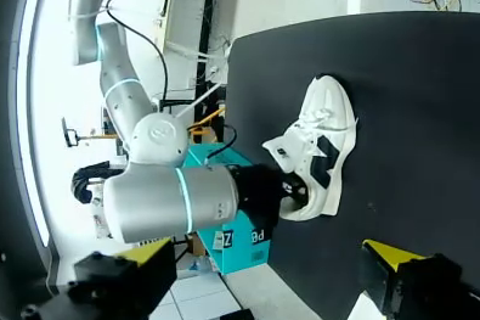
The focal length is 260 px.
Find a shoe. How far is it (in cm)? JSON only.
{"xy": [314, 149], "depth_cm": 46.1}
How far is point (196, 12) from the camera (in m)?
2.979
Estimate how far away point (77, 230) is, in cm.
287.9
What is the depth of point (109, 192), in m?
0.287
